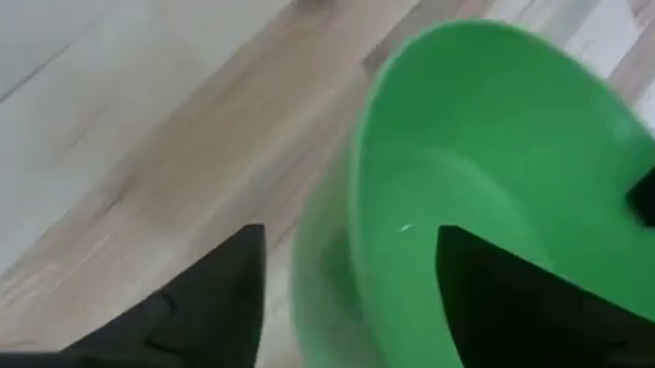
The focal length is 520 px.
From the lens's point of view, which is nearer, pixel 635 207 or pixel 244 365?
pixel 244 365

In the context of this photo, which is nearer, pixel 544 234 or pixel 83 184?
pixel 544 234

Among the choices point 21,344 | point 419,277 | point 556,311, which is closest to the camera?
point 556,311

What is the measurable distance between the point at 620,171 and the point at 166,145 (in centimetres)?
15.8

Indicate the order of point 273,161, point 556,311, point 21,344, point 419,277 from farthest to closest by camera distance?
point 273,161 > point 21,344 > point 419,277 > point 556,311

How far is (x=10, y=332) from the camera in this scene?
18.7 centimetres

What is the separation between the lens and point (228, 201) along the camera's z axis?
22.2cm

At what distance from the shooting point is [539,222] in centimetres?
15.4

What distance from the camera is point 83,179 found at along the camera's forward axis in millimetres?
191

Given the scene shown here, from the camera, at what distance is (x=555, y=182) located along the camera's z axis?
0.496 feet

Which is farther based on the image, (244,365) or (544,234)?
(544,234)

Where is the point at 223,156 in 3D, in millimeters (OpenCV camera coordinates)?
(-44, -12, 218)

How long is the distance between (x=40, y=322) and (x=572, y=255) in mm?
185

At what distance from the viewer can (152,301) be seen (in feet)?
0.233

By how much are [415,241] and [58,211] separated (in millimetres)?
133

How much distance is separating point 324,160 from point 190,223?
0.223 ft

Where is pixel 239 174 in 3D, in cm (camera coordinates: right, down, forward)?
(-3.8, -0.4, 22.3)

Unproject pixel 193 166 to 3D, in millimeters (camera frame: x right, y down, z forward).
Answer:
(-56, -7, 212)

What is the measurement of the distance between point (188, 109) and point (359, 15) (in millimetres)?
93

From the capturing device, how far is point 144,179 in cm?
20.3

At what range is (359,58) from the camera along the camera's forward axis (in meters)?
0.244

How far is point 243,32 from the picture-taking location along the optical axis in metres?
0.214

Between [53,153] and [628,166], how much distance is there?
18.8 cm
